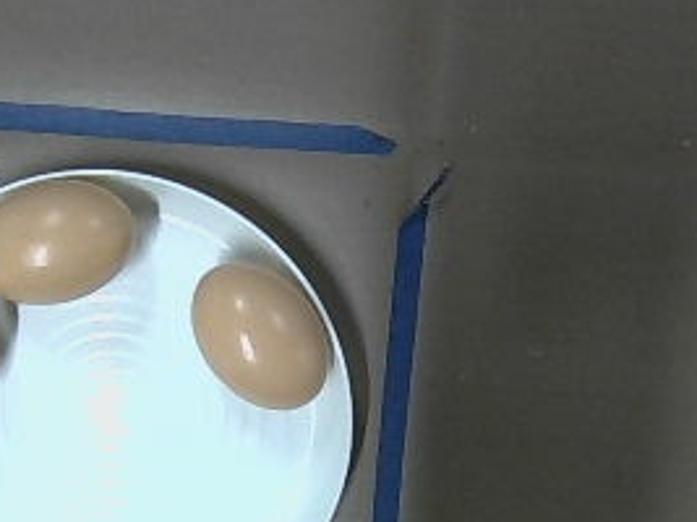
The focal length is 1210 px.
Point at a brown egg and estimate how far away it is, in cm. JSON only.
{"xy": [50, 246], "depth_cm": 41.3}
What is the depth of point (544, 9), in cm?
42.0
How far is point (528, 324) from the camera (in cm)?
44.6
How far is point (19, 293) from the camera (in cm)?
42.1
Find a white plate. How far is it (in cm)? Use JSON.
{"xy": [108, 502], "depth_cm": 46.6}
